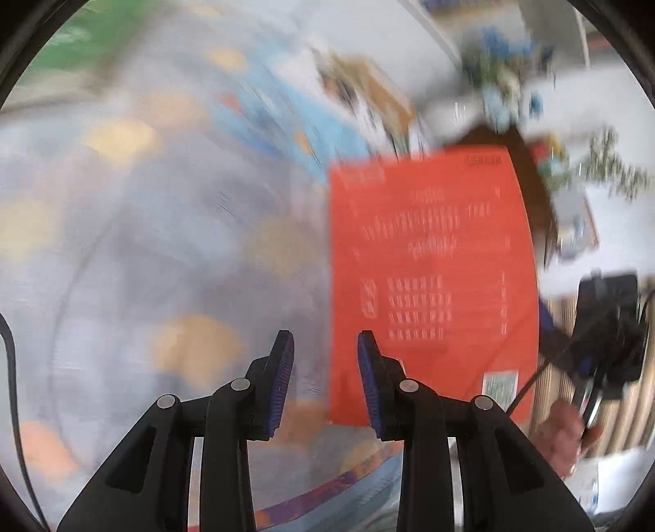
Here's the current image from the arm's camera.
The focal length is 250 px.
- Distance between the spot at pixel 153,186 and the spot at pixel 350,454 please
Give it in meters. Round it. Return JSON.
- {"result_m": 0.27}
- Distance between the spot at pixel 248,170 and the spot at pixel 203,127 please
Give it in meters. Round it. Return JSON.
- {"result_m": 0.05}
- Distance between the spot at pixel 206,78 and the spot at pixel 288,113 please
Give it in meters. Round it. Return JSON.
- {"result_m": 0.09}
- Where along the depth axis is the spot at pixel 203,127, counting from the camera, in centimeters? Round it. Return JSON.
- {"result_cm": 16}
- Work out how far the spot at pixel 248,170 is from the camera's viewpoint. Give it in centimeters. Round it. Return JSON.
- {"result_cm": 18}
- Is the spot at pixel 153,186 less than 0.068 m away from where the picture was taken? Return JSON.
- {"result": false}
